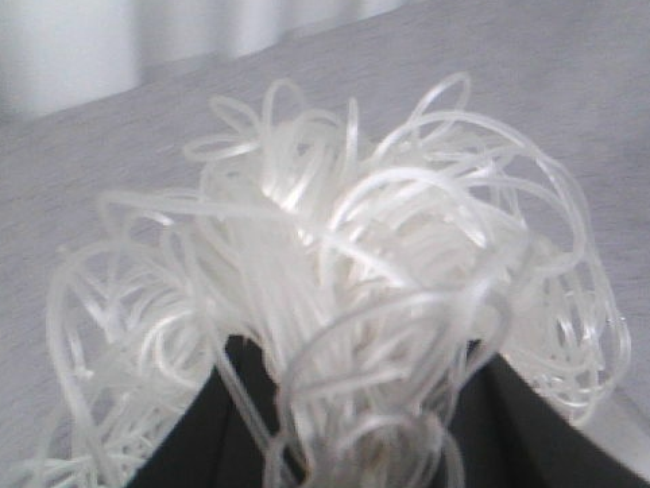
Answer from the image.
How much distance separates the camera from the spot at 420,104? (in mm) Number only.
535
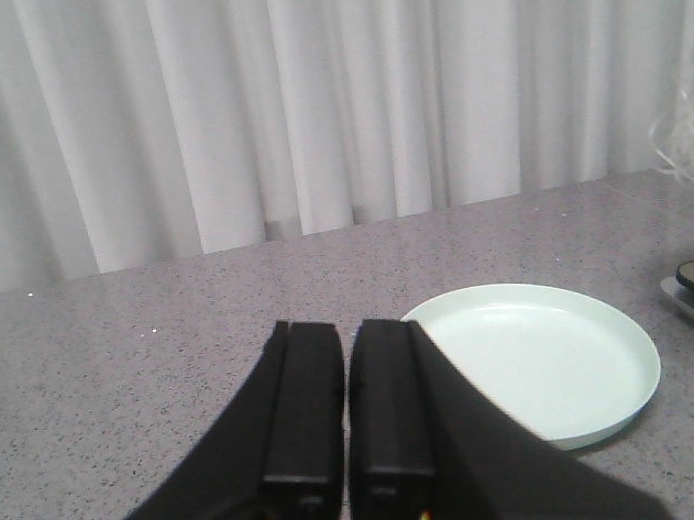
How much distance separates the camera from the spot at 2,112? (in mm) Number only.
637
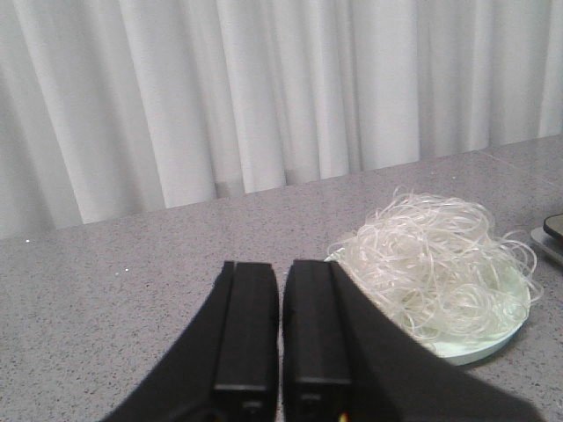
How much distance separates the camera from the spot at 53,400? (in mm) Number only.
347
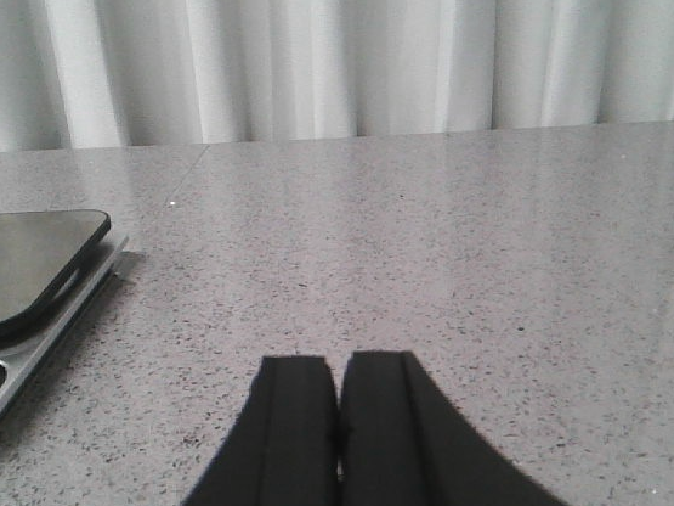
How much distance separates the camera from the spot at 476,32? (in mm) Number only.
653
